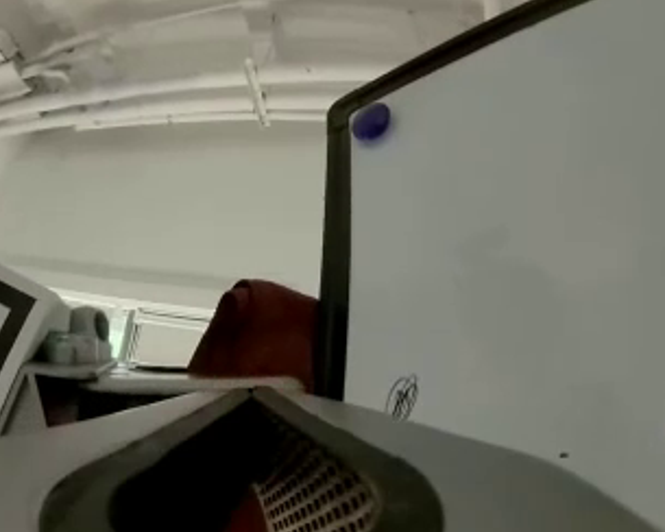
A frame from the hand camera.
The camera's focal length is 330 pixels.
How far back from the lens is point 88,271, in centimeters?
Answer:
I'd say 144 centimeters.
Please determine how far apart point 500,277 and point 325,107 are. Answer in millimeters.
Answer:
Close to 1566 millimeters.
